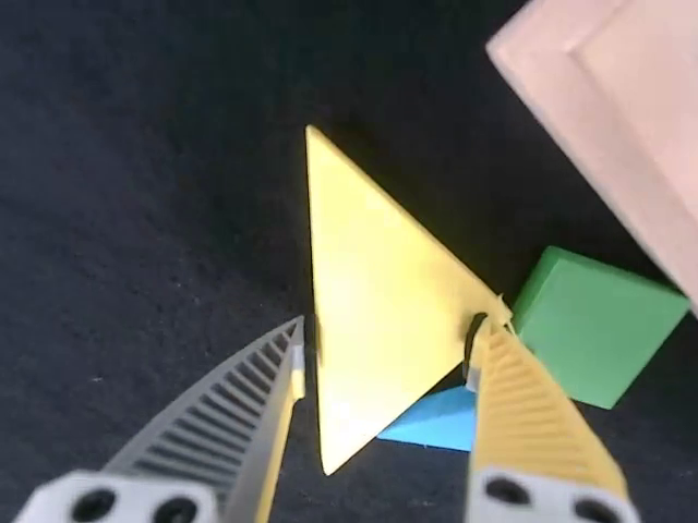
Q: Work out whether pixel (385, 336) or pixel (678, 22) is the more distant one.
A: Pixel (385, 336)
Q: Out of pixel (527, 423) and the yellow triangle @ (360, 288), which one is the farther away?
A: The yellow triangle @ (360, 288)
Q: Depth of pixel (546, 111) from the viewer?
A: 3.7 inches
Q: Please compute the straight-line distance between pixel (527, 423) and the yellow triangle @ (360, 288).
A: 1.7 inches
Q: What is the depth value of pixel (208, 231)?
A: 4.3 inches
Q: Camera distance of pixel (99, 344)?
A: 4.8 inches
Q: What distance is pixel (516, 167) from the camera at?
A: 4.0 inches
